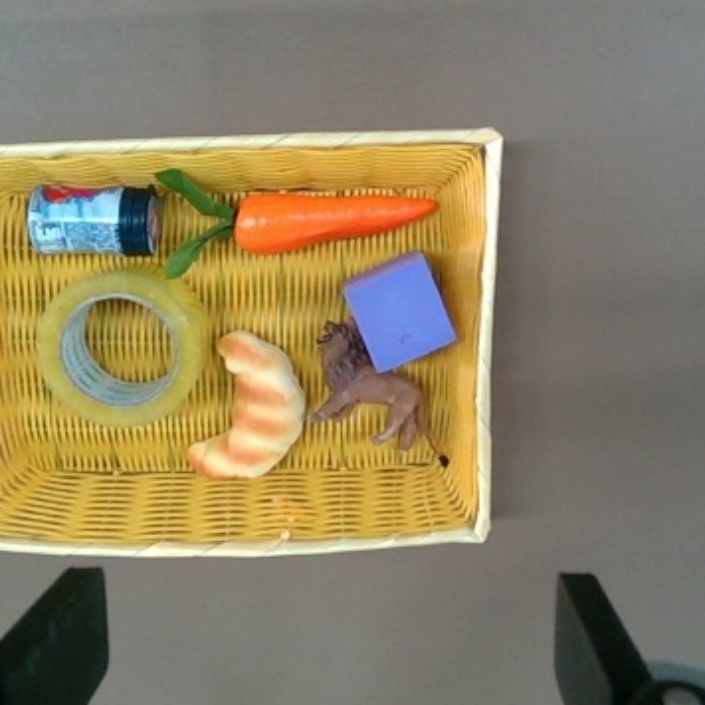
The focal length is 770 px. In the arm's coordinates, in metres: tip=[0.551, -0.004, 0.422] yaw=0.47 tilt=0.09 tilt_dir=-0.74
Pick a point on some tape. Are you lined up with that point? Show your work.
Tape: at (117, 402)
Where the gripper would land: (351, 295)
Gap right in the picture ≈ -0.167 m
Gap up in the picture ≈ -0.078 m
Picture right, in the arm's axes = (cos(yaw), sin(yaw)) = (cos(0.47), sin(0.47)) = (0.892, 0.453)
Picture up, in the arm's axes = (-sin(yaw), cos(yaw)) = (-0.453, 0.892)
Move = gap right · picture right + gap up · picture up = -0.167 · (0.892, 0.453) + (-0.078) · (-0.453, 0.892) = (-0.114, -0.145) m
Target = tip + move = (0.551, -0.004) + (-0.114, -0.145) = (0.437, -0.149) m
Distance to move = √((-0.114)² + (-0.145)²) = 0.184 m
Lined up (within 0.02 m)? 0.184 ≥ 0.02, so no
